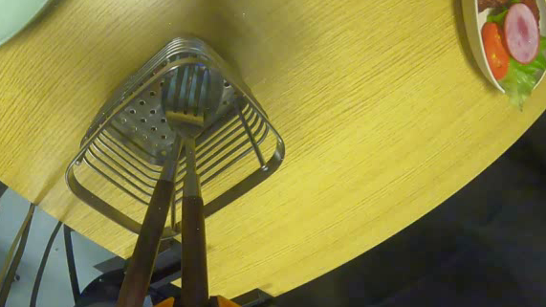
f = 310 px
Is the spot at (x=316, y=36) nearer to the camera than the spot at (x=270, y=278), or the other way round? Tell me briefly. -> Going with the spot at (x=316, y=36).
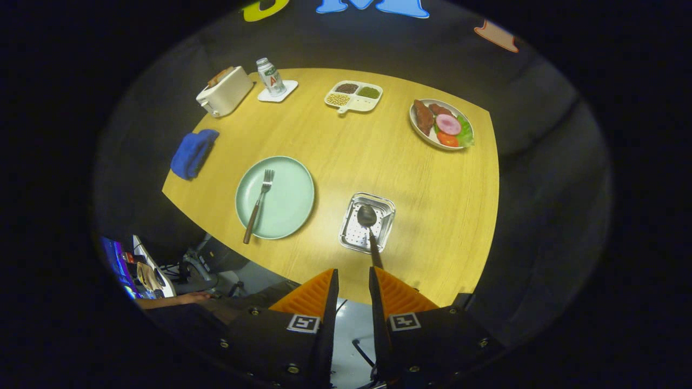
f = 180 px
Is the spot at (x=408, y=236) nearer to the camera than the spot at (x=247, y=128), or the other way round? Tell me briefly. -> Going with the spot at (x=408, y=236).
